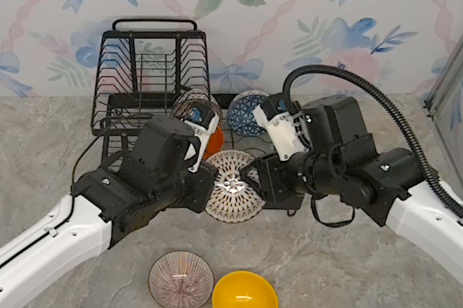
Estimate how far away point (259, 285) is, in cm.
88.2
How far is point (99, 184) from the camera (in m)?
0.579
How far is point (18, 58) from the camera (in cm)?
117.0
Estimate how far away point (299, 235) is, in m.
1.009
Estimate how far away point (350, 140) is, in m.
0.606
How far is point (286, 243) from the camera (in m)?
0.995
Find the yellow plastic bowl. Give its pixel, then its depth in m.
(246, 302), 0.878 m
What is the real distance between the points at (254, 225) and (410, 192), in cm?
49.9
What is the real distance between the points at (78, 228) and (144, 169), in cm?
11.6
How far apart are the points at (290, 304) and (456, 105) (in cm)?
66.5
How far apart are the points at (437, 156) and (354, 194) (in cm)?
69.1
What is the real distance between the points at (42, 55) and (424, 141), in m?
0.895
